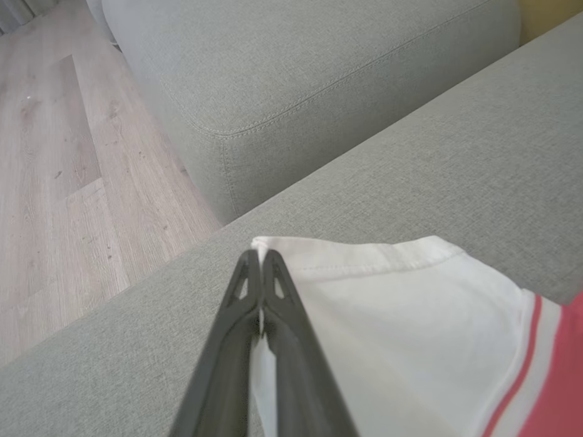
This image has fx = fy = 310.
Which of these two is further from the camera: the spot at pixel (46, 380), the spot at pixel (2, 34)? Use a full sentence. As for the spot at pixel (46, 380) and the spot at pixel (2, 34), the farther away is the spot at pixel (2, 34).
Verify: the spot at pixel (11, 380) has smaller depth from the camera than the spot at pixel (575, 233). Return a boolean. false
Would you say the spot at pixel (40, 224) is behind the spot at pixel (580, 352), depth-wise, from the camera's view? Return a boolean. true
